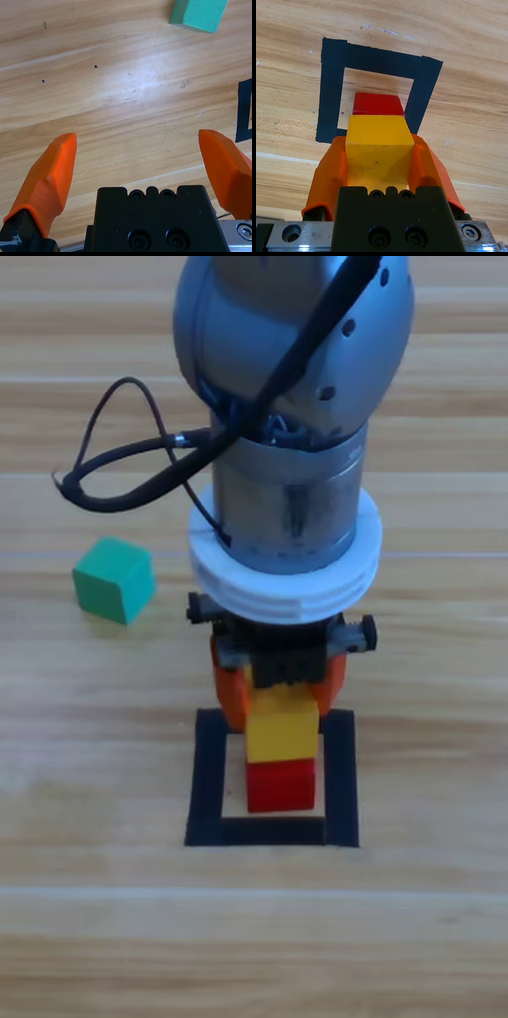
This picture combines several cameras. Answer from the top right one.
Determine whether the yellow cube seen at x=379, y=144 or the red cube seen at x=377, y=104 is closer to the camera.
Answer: Looks like the yellow cube.
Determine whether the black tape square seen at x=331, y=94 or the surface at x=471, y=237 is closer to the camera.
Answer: Looks like the surface at x=471, y=237.
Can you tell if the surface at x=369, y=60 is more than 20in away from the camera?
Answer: no
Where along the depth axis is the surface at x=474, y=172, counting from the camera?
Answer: Close to 246mm.
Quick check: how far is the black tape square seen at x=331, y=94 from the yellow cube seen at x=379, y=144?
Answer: Close to 92mm.
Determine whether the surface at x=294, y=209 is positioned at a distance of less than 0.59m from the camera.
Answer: yes
